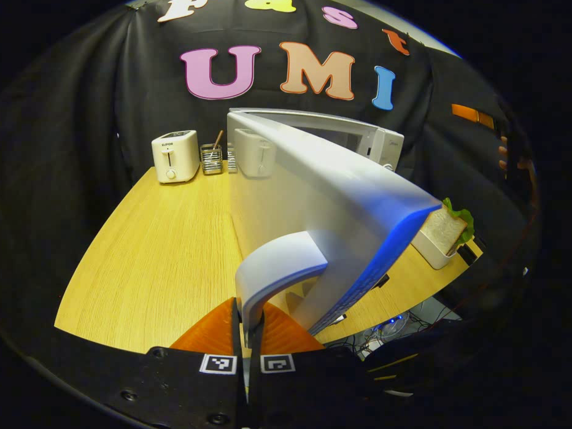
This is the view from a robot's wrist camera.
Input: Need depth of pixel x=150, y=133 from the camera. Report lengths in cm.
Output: 57.6 cm
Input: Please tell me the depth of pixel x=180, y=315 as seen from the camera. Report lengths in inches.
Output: 8.1 in
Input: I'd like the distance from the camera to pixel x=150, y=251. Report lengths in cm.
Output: 29.1 cm
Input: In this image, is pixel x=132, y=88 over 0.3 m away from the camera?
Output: Yep
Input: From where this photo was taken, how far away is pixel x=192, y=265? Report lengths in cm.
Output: 28.8 cm
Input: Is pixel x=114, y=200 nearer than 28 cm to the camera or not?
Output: Nope
